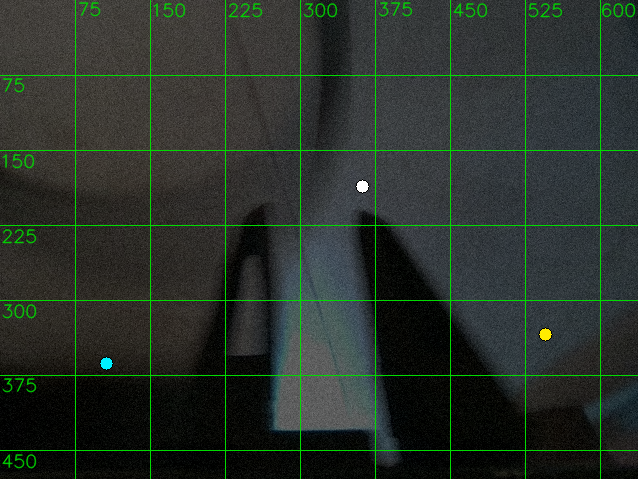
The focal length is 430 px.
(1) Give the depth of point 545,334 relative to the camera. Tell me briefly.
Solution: About 60.4 centimetres from the camera.
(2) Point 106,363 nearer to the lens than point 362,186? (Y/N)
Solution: N
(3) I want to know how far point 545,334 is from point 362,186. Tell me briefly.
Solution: Around 42.5 centimetres.
